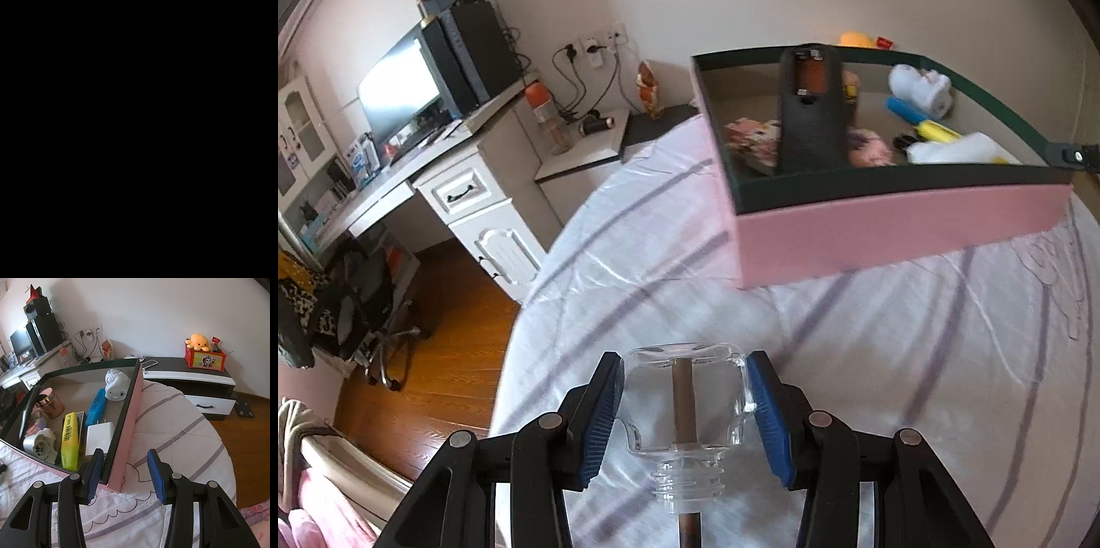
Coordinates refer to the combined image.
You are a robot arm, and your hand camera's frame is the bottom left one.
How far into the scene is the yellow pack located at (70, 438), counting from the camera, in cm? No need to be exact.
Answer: ~16 centimeters.
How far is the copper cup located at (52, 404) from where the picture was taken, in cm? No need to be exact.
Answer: ~22 centimeters.
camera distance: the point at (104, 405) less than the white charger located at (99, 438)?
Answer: No.
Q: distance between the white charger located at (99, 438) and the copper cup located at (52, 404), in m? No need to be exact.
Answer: ~0.14 meters.
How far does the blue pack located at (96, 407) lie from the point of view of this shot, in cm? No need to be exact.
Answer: ~22 centimeters.
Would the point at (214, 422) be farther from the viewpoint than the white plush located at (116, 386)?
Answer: Yes.
